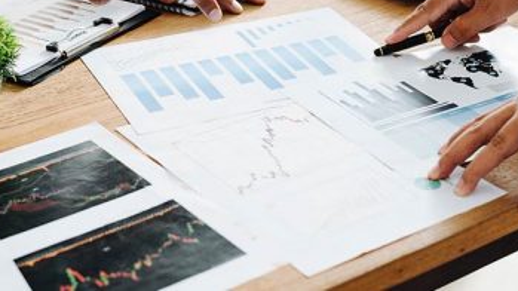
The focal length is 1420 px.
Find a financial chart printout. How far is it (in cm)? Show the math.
Pixel: (224, 66)
Opposite edges: (106, 89), (373, 42)
Apparent size = sqrt((373 - 106)**2 + (89 - 42)**2) = 271 px
Real size ~ 26.7 cm
Depth = focal length * real size / apparent size = 1420 * 26.7 / 271 = 139.9 cm
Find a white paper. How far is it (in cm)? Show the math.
Pixel: (302, 183)
Opposite edges: (120, 129), (497, 195)
Apparent size = sqrt((497 - 120)**2 + (195 - 129)**2) = 383 px
Real size ~ 32.2 cm
Depth = focal length * real size / apparent size = 1420 * 32.2 / 383 = 119.4 cm
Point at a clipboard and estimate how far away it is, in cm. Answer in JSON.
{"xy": [30, 17], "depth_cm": 150.1}
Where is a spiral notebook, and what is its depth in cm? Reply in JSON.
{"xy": [159, 5], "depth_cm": 153.0}
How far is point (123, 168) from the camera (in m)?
1.22
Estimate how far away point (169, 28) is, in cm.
148.7
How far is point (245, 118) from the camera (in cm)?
130.0
